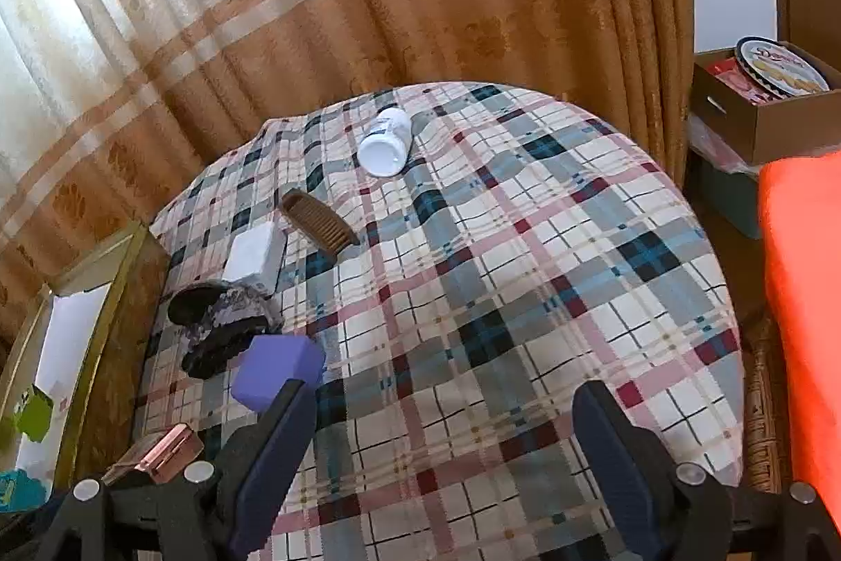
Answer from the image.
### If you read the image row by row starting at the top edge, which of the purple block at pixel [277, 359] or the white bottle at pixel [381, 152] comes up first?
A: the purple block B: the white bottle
B

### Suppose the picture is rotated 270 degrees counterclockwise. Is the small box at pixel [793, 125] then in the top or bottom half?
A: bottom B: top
A

